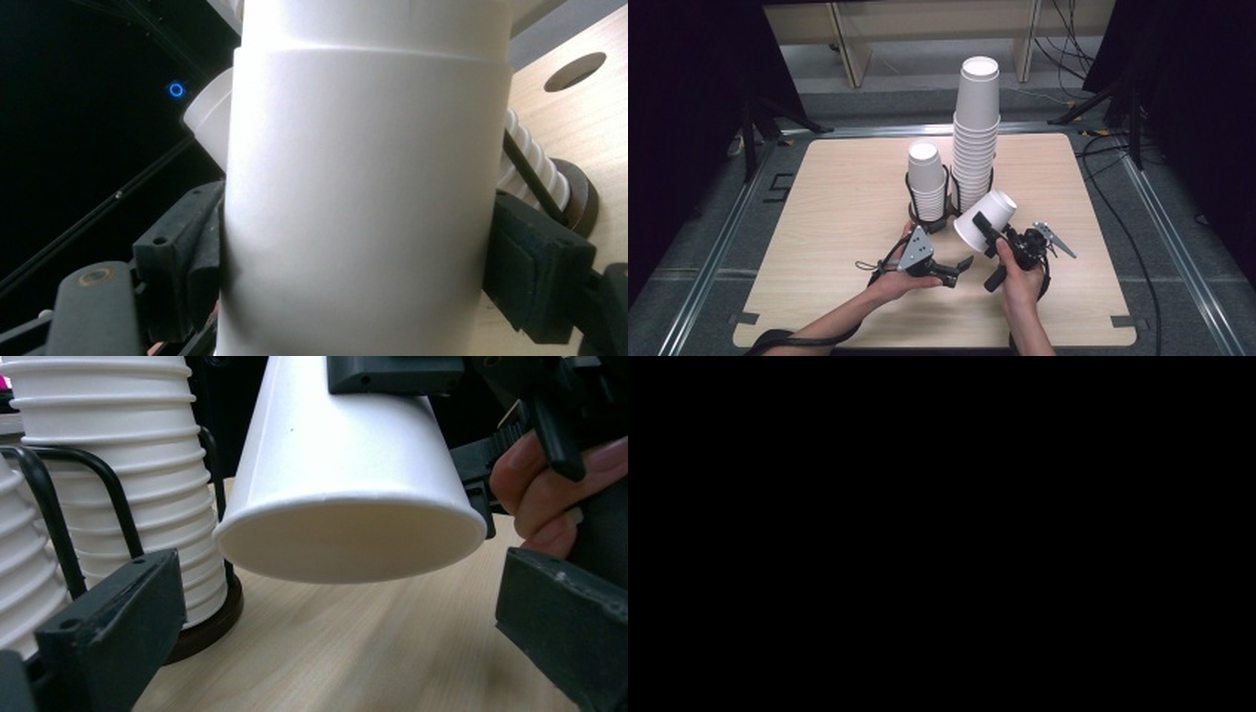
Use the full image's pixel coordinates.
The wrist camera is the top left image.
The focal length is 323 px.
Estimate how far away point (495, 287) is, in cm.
8.1
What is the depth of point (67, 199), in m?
1.152
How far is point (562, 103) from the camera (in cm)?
28.0
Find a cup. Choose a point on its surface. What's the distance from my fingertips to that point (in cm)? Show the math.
Where the fingertips would meet: at (338, 196), depth ≈ 11.2 cm
Cup: at (363, 201), depth ≈ 6.1 cm
Forward = object depth - fingertip depth = 6.1 - 11.2 = -5.1 cm
Right of the fingertips ≈ 0.1 cm
Down from the fingertips ≈ -0.2 cm
Distance = √(forward² + right² + down²) = √((-5.1)² + 0.1² + (-0.2)²) = 5.1 cm
